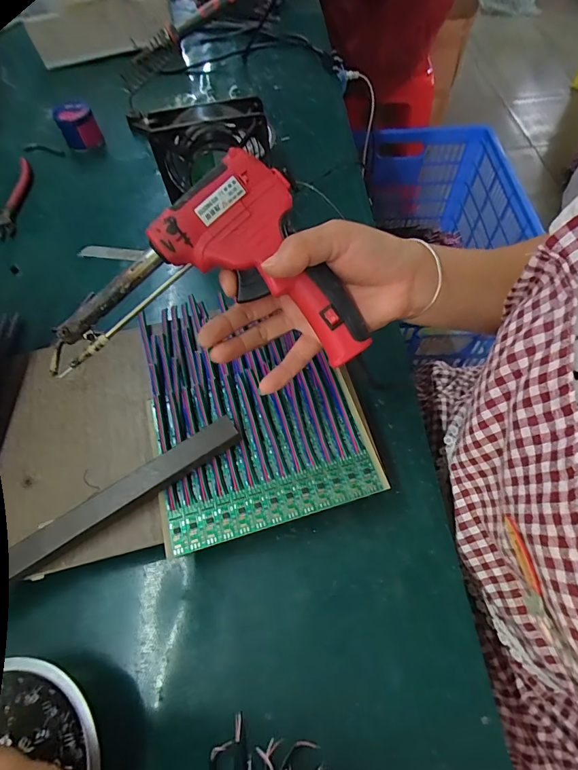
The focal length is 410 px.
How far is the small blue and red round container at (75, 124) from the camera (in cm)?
58.7
